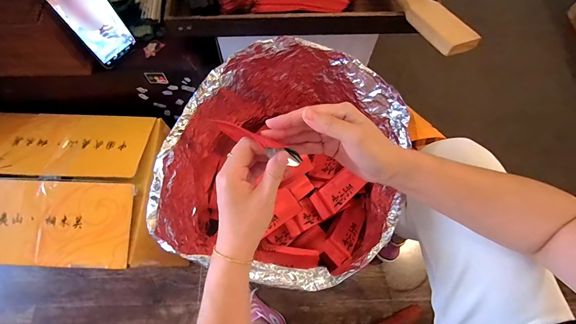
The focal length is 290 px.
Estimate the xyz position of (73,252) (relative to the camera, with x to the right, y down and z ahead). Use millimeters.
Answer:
(-386, 162, 514)

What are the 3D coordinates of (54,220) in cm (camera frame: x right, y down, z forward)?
(-42.6, 10.7, 52.0)

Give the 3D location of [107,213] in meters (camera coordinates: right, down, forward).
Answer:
(-0.329, 0.094, 0.520)

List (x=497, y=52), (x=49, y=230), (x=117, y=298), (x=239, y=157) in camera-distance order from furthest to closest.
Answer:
(x=497, y=52)
(x=117, y=298)
(x=49, y=230)
(x=239, y=157)

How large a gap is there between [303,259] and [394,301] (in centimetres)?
37.9

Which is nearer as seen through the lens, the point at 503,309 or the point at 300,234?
the point at 503,309

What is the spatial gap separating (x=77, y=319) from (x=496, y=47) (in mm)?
1572

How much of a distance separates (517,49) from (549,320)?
100.2cm

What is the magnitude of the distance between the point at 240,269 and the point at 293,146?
0.14m

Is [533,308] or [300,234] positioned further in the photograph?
[300,234]

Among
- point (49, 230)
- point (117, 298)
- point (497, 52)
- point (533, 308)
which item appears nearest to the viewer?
point (533, 308)

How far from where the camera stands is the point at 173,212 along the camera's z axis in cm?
43.8

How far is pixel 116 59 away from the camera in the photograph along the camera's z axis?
52.1 centimetres

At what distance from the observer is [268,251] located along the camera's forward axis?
0.55 meters

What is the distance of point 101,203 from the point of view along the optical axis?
0.52 metres

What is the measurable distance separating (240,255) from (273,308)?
538 millimetres

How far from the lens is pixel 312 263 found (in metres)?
0.56

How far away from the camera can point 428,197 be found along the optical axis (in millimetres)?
314

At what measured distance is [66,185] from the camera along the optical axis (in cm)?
52.7

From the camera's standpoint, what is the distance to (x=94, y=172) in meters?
0.54

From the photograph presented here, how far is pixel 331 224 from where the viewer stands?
0.58 m

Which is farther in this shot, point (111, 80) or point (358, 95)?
point (111, 80)

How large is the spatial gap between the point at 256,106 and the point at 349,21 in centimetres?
23.6
